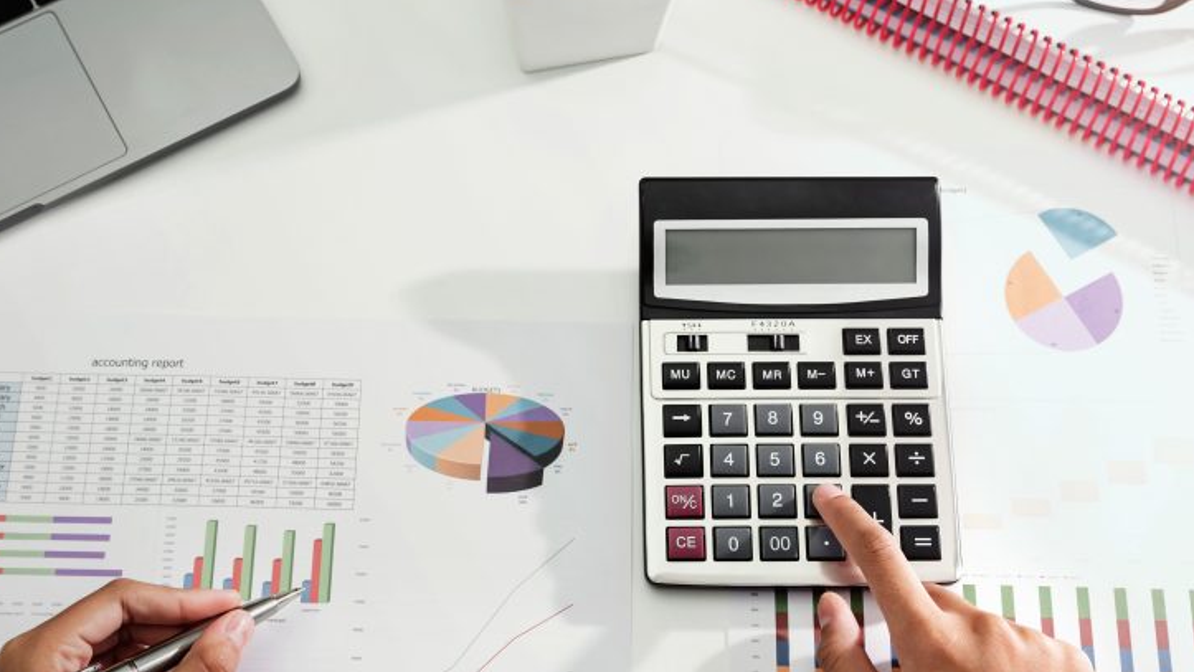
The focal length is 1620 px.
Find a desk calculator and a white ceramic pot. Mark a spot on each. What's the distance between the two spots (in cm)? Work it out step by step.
Desk calculator: at (790, 377), depth: about 66.1 cm
White ceramic pot: at (588, 15), depth: about 68.5 cm
Gap in the image plane: about 17.3 cm
Depth gap = 68.5 - 66.1 = 2.4 cm
Distance = sqrt(gap in the image plane^2 + depth gap^2) = sqrt(17.3^2 + 2.4^2) = 17.5 cm
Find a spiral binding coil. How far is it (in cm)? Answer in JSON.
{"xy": [1069, 88], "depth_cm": 70.5}
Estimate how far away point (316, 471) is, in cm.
67.6
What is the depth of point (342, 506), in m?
0.672
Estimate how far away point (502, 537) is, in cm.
66.4
